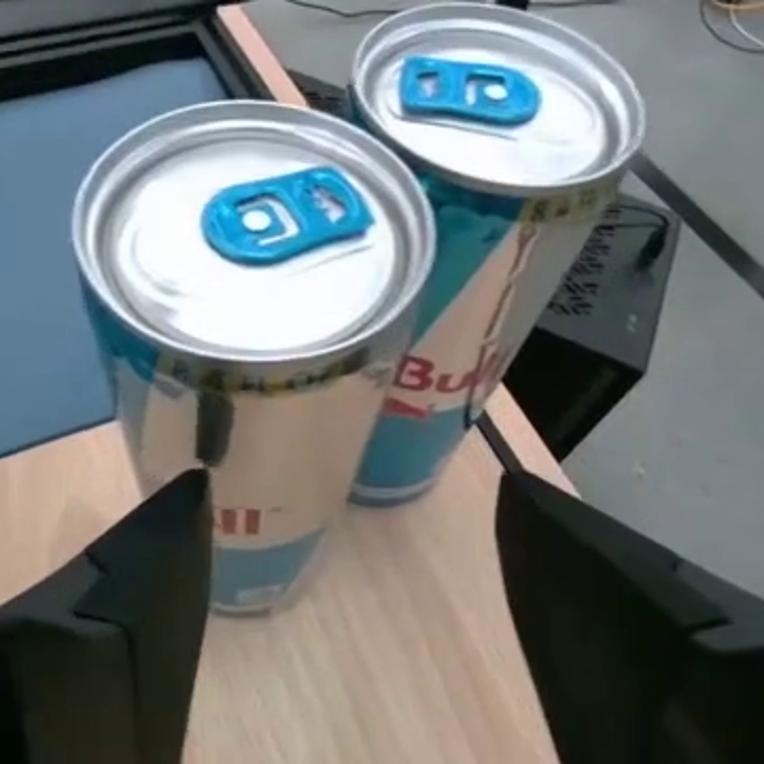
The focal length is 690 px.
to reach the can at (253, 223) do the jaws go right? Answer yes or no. no
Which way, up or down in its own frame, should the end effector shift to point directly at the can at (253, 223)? up
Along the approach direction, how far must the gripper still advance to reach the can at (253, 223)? approximately 1.1 cm
